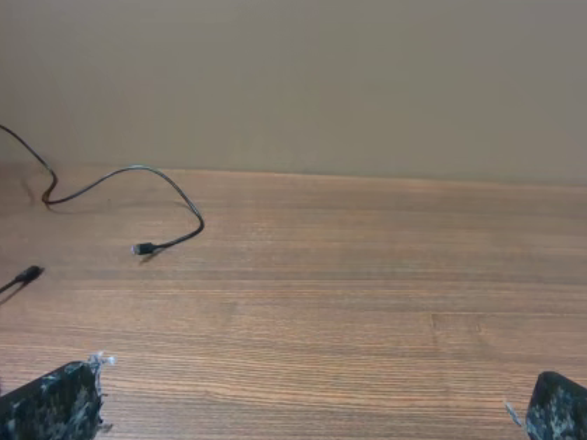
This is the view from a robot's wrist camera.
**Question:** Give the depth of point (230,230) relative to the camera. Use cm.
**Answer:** 49.6

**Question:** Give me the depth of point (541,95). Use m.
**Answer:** 0.551

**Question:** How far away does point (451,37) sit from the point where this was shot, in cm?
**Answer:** 53.1

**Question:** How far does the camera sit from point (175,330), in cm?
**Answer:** 36.0

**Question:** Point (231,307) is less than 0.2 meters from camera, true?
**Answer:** no

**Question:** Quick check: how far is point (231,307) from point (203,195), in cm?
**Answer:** 22.4

